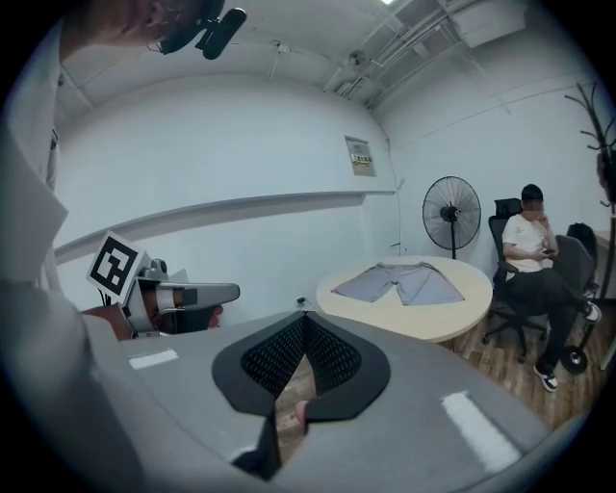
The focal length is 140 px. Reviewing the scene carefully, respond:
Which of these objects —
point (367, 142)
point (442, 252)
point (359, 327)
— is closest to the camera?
point (359, 327)

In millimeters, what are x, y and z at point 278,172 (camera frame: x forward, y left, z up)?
(1223, 279, 611)

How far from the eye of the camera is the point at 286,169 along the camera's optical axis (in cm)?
125.2

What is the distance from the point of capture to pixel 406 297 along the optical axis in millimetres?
550

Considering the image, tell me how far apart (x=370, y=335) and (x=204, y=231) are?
136.4 cm

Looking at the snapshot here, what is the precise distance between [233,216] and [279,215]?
1.384ft

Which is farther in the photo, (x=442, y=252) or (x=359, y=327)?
(x=442, y=252)

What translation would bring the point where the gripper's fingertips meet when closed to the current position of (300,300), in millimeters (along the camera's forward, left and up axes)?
(1306, 83, -563)

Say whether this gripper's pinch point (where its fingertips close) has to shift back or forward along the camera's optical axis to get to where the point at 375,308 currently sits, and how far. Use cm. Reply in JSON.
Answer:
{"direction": "forward", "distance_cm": 43.5}

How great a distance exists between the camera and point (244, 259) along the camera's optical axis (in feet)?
3.98

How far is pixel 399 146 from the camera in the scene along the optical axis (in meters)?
1.75

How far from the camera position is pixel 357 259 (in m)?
1.77

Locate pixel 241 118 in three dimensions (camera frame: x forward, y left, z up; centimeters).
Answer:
(106.6, 65.5, 116.5)

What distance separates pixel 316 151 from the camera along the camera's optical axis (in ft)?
4.55

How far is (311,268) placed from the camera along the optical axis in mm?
1483

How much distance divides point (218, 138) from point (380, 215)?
6.711 ft

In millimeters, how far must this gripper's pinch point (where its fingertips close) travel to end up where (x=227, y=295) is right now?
122

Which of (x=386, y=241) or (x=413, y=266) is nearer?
(x=413, y=266)

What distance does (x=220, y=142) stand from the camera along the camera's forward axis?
1.01m

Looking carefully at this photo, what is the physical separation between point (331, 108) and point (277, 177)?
134.2 centimetres

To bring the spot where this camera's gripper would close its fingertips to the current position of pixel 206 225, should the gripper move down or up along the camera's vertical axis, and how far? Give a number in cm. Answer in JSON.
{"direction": "up", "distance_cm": 17.8}

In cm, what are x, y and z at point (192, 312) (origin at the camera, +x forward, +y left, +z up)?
(14.2, 14.8, -9.1)

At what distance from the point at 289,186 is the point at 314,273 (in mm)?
906

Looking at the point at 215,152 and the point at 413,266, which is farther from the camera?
the point at 215,152

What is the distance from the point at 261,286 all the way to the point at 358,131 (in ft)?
7.46

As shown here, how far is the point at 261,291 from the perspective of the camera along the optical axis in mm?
1263

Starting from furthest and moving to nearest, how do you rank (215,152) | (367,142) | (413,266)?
(367,142) > (215,152) > (413,266)
